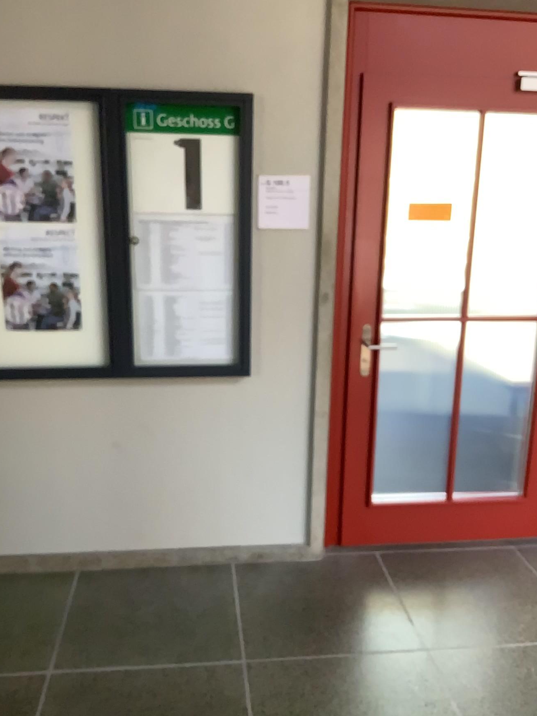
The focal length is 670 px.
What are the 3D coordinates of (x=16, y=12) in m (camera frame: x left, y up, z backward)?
(0.92, 1.27, -2.43)

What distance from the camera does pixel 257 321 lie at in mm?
2822

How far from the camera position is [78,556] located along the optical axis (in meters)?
2.97

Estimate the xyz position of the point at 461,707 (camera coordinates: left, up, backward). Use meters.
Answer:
(-0.64, -1.15, -2.22)

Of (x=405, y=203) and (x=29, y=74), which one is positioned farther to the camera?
(x=405, y=203)

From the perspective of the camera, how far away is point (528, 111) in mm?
2786

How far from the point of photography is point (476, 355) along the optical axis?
3017 millimetres

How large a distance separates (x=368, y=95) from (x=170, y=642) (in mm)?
2270

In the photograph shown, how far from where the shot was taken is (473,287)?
2.92m

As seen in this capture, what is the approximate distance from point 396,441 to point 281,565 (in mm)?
762

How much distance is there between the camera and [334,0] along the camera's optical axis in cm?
252

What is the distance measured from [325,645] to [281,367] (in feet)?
3.64

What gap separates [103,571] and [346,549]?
3.61ft

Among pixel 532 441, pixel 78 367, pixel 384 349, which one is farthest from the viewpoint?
pixel 532 441

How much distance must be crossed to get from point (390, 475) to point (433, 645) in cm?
82

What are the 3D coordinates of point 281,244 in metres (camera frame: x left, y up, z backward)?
(-0.06, 0.47, -2.75)

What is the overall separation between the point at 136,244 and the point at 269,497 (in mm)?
1263

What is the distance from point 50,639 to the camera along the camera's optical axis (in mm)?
2481

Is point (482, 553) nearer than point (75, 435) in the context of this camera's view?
No

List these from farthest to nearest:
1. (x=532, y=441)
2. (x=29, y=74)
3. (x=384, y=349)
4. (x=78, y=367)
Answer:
1. (x=532, y=441)
2. (x=384, y=349)
3. (x=78, y=367)
4. (x=29, y=74)

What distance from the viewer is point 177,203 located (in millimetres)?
2660

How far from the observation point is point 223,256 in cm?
273

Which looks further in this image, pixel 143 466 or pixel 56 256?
pixel 143 466
